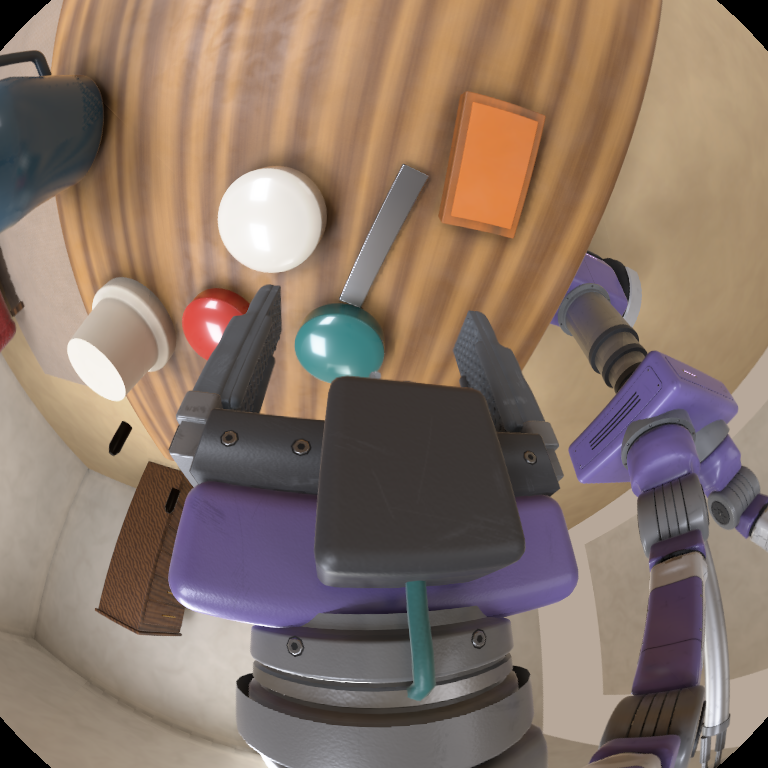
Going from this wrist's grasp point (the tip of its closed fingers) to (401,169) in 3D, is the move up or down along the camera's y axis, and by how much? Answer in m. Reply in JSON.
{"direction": "up", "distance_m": 0.178}

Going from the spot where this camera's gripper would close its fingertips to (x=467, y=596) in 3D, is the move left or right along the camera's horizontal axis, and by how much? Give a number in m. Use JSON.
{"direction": "right", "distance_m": 0.022}

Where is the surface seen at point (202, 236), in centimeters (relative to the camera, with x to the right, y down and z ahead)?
(-22.5, -18.3, 30.3)

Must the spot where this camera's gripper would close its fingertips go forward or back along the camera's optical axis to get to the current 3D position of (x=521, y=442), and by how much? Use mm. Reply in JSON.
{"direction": "back", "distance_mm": 74}

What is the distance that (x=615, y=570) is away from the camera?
3523 mm

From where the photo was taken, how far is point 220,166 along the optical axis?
0.799 ft

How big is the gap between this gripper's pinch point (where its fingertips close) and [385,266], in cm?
21.0

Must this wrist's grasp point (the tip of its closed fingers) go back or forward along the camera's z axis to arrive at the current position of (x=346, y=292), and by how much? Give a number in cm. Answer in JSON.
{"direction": "forward", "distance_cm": 20.1}

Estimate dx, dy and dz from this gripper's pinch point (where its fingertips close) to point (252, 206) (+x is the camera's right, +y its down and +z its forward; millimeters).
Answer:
(-125, -143, 95)

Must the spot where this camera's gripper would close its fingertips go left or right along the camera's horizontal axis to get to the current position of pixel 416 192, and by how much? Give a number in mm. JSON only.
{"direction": "right", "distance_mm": 38}

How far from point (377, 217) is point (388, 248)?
0.038 meters

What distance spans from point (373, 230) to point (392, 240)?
0.077 feet

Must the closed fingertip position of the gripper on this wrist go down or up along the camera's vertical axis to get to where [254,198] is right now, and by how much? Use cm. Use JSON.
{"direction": "up", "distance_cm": 14.9}

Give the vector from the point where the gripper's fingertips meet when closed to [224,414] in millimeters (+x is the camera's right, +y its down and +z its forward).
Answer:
(-35, 41, -85)

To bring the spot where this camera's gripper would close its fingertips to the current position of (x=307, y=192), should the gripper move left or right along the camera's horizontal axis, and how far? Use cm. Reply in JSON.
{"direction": "left", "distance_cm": 6.8}

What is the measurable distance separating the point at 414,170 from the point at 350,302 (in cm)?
17.5

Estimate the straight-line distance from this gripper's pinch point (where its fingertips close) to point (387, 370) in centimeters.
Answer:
30.0

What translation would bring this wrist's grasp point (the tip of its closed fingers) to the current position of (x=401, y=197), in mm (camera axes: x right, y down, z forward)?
(23, -157, 118)

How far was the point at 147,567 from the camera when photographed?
179.9 centimetres

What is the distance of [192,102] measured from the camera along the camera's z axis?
0.181m
